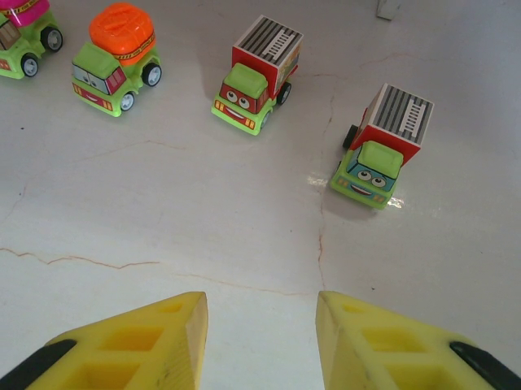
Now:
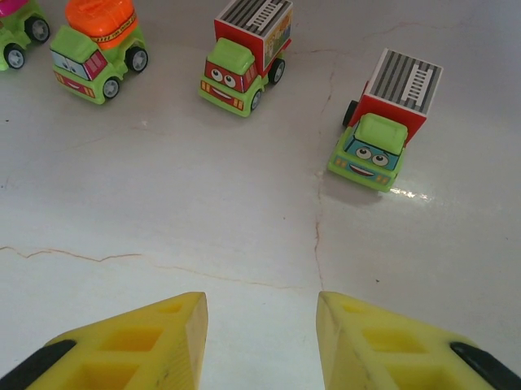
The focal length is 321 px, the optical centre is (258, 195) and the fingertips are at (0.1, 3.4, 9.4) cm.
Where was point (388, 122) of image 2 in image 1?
[387, 149]
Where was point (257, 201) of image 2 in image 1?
[266, 214]
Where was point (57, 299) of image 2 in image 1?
[79, 304]
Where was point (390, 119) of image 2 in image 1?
[389, 147]
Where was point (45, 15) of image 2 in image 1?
[59, 25]
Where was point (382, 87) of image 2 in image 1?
[383, 119]
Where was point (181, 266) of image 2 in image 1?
[197, 274]
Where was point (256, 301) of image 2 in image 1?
[265, 306]
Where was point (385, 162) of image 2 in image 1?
[383, 184]
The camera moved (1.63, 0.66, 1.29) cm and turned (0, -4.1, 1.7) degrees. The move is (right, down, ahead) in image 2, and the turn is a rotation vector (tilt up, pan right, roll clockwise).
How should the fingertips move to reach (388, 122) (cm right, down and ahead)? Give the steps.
Match in image 1: (387, 149)
Lens distortion: small
Without the rotation = (387, 149) rotated by (0, 4.1, -1.7) degrees = (413, 143)
Disparity in x = 413 − 388 = 25 px
Pixels from centre = 413 − 258 = 155 px
Depth = (focal length × move right − pixels from centre × move ahead) ÷ disparity = (321 × 1.63 − 155 × 1.29) ÷ 25 = (523.23 − 199.95) ÷ 25 = 323.28 ÷ 25 = 12.9 cm
Right of the camera = (x − centre x) × depth ÷ focal length = (388 − 258) × 12.9 ÷ 321 = 5.2 cm
Down from the camera = (y − centre y) × depth ÷ focal length = (122 − 195) × 12.9 ÷ 321 = -2.9 cm
Offset = (right, down, depth) − fingertips = (5.2, -2.9, 12.9) − (0.1, 3.4, 9.4) = (5.1, -6.3, 3.5) cm
Between the fingers? no
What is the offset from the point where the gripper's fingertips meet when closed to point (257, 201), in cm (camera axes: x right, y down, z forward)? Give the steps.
Match in image 1: (266, 214)
Lens distortion: small
Without the rotation = (266, 214) rotated by (0, 4.1, -1.7) degrees = (290, 213)
Disparity in x = 290 − 257 = 33 px
Pixels from centre = 290 − 258 = 32 px
Depth = (focal length × move right − pixels from centre × move ahead) ÷ disparity = (321 × 1.63 − 32 × 1.29) ÷ 33 = (523.23 − 41.28) ÷ 33 = 481.95 ÷ 33 = 14.6 cm
Right of the camera = (x − centre x) × depth ÷ focal length = (257 − 258) × 14.6 ÷ 321 = 0.0 cm
Down from the camera = (y − centre y) × depth ÷ focal length = (201 − 195) × 14.6 ÷ 321 = 0.3 cm
Offset = (right, down, depth) − fingertips = (0.0, 0.3, 14.6) − (0.1, 3.4, 9.4) = (-0.1, -3.1, 5.2) cm
Between the fingers? no
